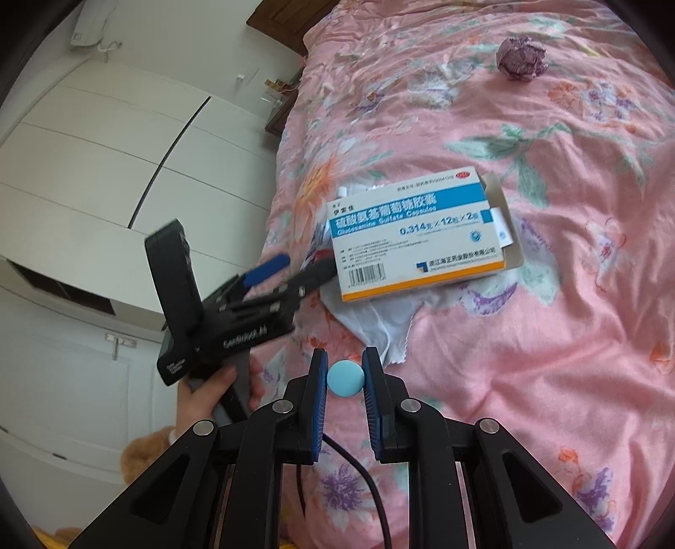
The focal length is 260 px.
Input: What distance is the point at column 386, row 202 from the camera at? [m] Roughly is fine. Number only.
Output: 0.18
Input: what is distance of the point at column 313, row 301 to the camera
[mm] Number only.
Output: 249
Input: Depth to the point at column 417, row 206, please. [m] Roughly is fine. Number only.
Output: 0.17
